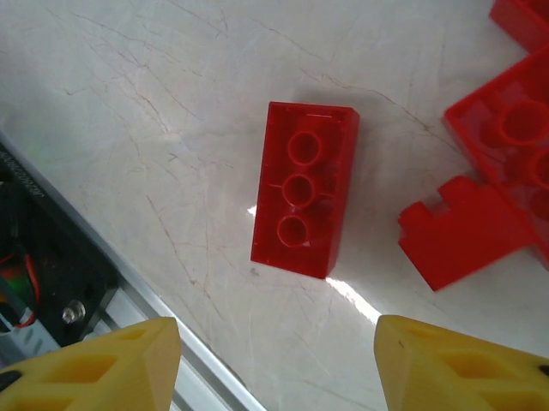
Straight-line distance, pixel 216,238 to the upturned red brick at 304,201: 61 millimeters.
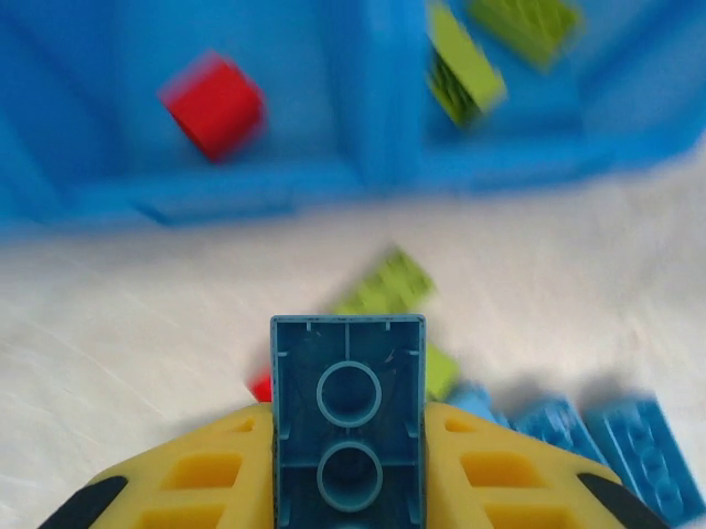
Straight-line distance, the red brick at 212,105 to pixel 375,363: 185 millimeters.
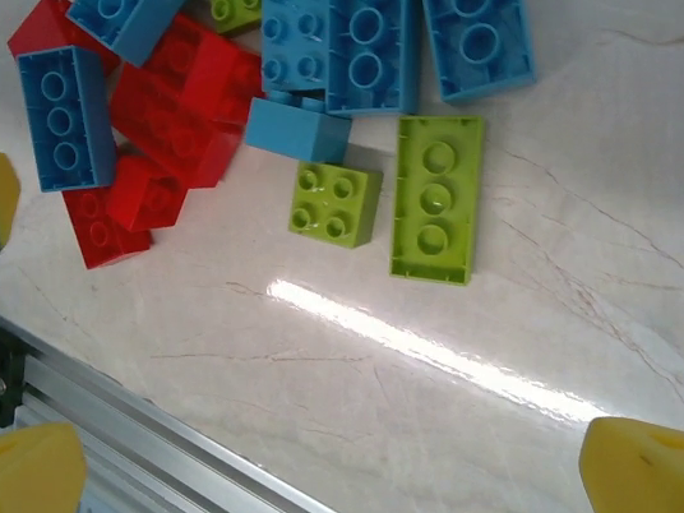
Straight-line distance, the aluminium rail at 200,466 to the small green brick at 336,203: 182 millimeters.
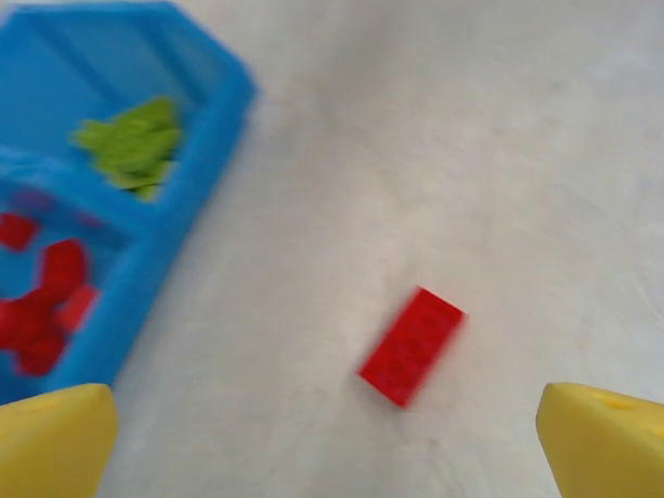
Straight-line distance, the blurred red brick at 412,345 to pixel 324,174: 158 millimeters.
